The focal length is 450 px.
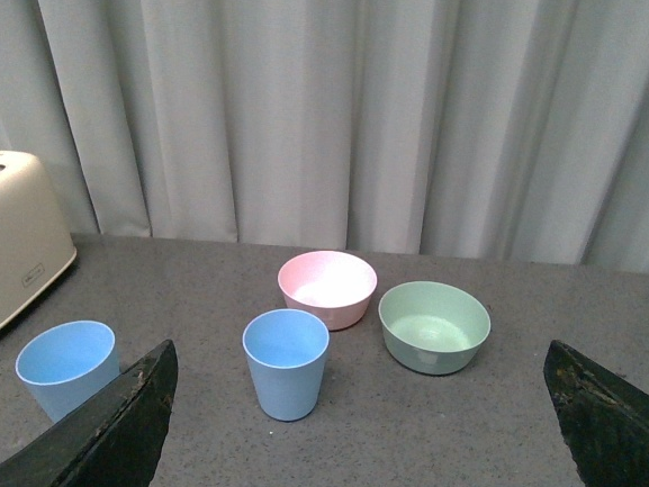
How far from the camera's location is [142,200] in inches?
27.36

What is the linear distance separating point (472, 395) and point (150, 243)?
1.689ft

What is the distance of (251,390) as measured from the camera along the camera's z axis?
0.45 metres

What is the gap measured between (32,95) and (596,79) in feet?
2.42

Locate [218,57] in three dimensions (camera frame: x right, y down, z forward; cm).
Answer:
(-13.6, -23.8, 57.4)

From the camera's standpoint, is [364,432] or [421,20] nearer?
[364,432]

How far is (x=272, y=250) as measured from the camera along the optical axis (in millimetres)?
688

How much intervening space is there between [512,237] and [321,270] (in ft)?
1.08

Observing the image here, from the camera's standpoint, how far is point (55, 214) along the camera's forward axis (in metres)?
0.58

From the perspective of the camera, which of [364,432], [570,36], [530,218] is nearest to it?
[364,432]

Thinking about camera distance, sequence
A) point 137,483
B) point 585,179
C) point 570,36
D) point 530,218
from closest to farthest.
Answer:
point 137,483
point 570,36
point 585,179
point 530,218

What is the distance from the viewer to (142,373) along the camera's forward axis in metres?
0.08

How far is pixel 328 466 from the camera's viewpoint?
0.38m

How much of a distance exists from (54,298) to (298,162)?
370mm

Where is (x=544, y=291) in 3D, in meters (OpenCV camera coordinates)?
(0.298, 0.066, 0.608)

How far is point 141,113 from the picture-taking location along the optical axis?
0.62 metres

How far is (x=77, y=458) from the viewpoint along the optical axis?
6.4 centimetres

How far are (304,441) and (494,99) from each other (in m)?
0.47

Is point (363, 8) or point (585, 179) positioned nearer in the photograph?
point (363, 8)

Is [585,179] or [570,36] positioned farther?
[585,179]

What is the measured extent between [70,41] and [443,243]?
582 mm

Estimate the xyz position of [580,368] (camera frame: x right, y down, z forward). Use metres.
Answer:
(0.050, 0.024, 0.088)

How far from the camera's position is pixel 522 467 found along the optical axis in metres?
0.38
